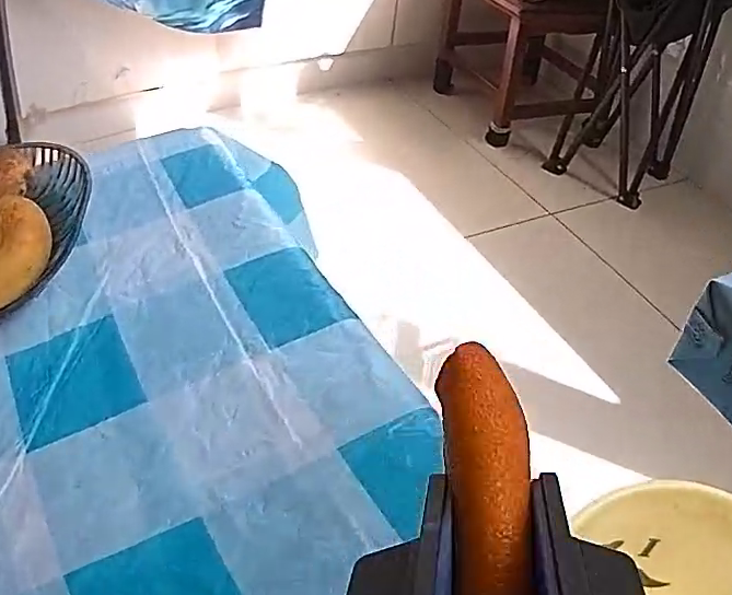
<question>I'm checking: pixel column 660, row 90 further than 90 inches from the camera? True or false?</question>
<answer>false</answer>
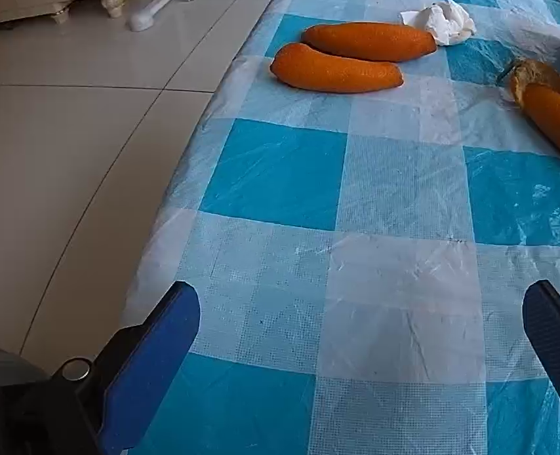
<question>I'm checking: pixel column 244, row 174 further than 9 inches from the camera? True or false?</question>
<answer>false</answer>
